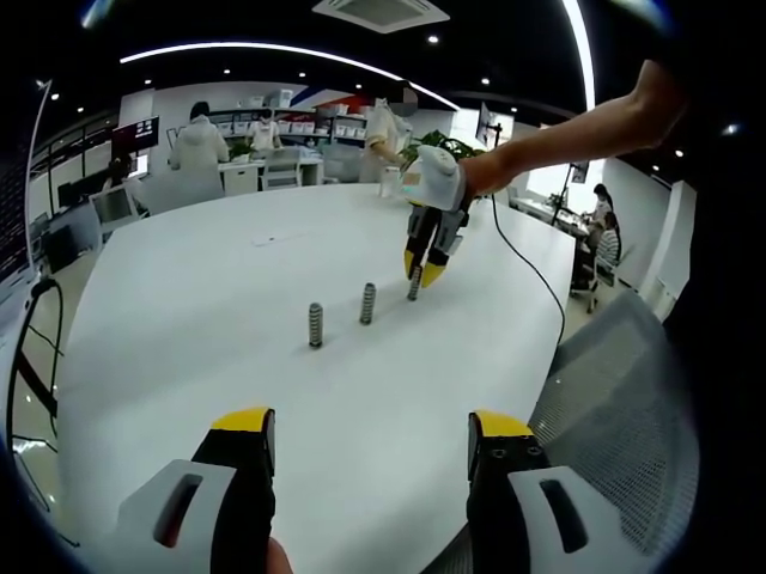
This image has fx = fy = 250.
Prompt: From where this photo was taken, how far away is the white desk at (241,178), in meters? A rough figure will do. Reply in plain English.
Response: About 2.39 metres.

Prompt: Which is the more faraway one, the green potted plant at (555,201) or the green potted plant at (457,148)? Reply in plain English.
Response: The green potted plant at (555,201).

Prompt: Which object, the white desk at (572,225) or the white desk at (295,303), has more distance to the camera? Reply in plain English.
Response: The white desk at (572,225), it's more distant.

